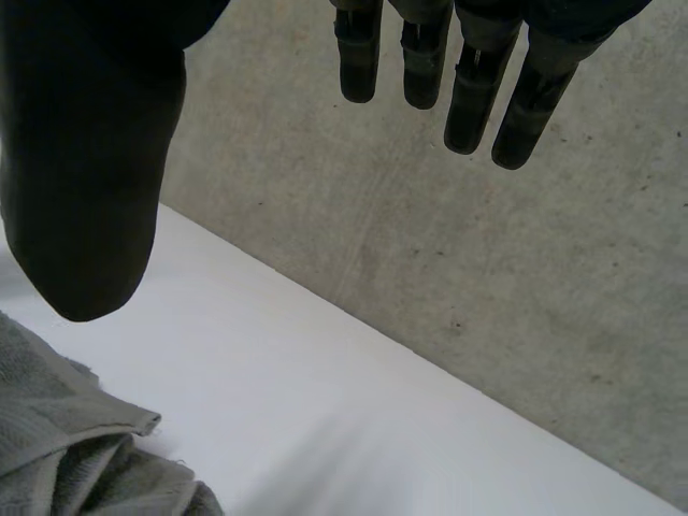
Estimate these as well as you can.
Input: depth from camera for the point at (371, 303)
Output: Looks like 73.5 cm.
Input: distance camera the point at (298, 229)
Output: Looks like 78.3 cm.
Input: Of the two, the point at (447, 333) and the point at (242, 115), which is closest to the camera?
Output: I'd say the point at (447, 333).
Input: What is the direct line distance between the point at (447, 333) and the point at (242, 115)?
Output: Estimated: 55.1 cm.
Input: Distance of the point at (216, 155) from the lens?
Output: It's about 84.5 cm away.
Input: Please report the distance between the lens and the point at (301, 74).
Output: Somewhere near 75.4 cm.
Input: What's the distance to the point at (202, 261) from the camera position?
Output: Roughly 70.8 cm from the viewpoint.
